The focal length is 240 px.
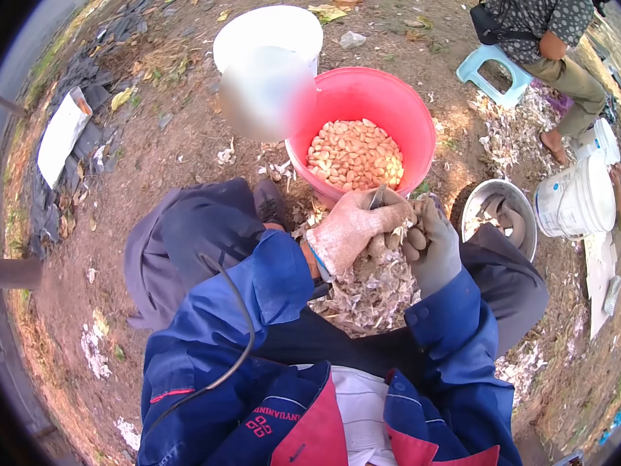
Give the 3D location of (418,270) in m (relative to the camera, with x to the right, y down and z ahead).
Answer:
(0.162, 0.058, 0.332)

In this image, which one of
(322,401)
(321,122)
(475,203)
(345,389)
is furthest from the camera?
(475,203)

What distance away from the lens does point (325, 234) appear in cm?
29.3

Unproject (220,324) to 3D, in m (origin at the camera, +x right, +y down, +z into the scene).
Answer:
(-0.121, 0.121, 0.284)

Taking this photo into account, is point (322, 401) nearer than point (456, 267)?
Yes

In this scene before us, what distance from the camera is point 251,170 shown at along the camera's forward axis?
2.626 feet

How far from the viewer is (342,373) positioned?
0.314 m

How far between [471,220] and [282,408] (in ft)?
2.677

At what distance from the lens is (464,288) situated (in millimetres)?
282

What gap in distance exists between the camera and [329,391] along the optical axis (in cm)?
22.6

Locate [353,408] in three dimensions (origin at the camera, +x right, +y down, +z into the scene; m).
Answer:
(0.049, 0.224, 0.241)

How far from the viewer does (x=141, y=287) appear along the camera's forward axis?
1.817ft

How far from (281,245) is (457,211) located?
69.0 cm

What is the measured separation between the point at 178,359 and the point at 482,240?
25.62 inches

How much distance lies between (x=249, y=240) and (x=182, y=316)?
6.57 inches

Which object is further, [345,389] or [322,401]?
[345,389]

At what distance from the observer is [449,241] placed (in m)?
0.292

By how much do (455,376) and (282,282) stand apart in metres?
0.293

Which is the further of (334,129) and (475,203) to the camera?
(475,203)

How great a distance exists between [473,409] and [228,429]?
327mm

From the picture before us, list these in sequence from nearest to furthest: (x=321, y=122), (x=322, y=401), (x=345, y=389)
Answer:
(x=322, y=401) < (x=345, y=389) < (x=321, y=122)

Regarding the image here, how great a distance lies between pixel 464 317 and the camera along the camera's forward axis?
0.276 metres

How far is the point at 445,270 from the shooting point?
0.967ft
